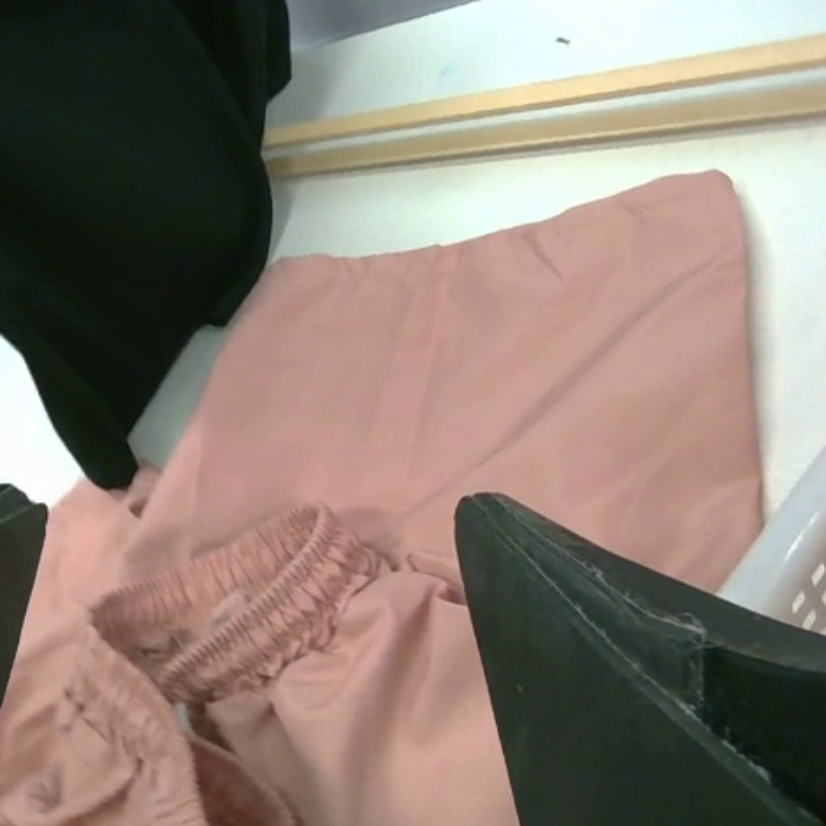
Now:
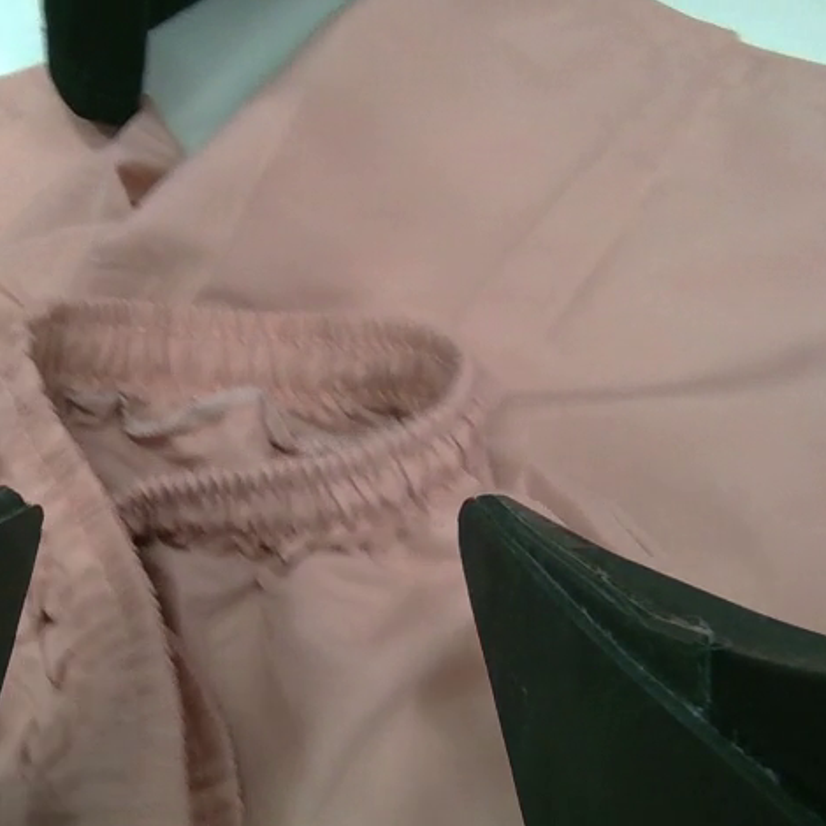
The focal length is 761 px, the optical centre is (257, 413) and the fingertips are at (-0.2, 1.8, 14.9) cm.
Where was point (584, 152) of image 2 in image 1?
[385, 354]
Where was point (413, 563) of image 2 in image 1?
[350, 642]
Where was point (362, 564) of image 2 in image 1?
[315, 657]
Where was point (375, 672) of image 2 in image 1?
[344, 721]
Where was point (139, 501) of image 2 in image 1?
[174, 677]
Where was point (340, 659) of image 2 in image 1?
[319, 723]
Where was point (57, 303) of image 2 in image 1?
[109, 593]
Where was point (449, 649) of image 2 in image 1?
[385, 684]
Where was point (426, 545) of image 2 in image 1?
[345, 629]
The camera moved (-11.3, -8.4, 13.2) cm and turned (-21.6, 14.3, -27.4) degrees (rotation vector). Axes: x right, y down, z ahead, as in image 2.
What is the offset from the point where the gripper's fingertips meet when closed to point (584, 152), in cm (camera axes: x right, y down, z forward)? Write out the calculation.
Match in image 1: (385, 354)
Lens distortion: small
Without the rotation = (385, 354) rotated by (21.6, -14.3, 27.4) degrees = (288, 83)
Shift in x = 288 − 584 = -296 px
Pixels from centre = 288 − 257 = 31 px
Depth = (focal length × move right − pixels from centre × move ahead) / shift = (761 × (-11.3) − 31 × 13.2) / (-296) = (-8599.3 − 409.2) / (-296) = -9008.5 / (-296) = 30.4 cm
Right of the camera ≈ 13.2 cm
Down from the camera ≈ -10.5 cm
From the fingertips = (right, down, depth) − fingertips = (13.2, -10.5, 30.4) − (-0.2, 1.8, 14.9) = (13.4, -12.3, 15.5) cm
If I closed now, would that point be between the fingertips? no
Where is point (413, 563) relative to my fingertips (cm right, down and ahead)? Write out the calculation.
Match in image 1: (350, 642)
Lens distortion: small
Without the rotation = (350, 642) rotated by (21.6, -14.3, 27.4) degrees = (118, 330)
Shift in x = 118 − 413 = -295 px
Pixels from centre = 118 − 257 = -139 px
Depth = (focal length × move right − pixels from centre × move ahead) / shift = (761 × (-11.3) − (-139) × 13.2) / (-295) = (-8599.3 − (-1834.8)) / (-295) = -6764.5 / (-295) = 22.9 cm
Right of the camera = (x − centre x) × depth / focal length = (413 − 257) × 22.9 / 761 = 4.7 cm
Down from the camera = (y − centre y) × depth / focal length = (563 − 413) × 22.9 / 761 = 4.5 cm
From the fingertips = (right, down, depth) − fingertips = (4.7, 4.5, 22.9) − (-0.2, 1.8, 14.9) = (4.9, 2.7, 8.0) cm
If I closed now, would that point be between the fingertips? no
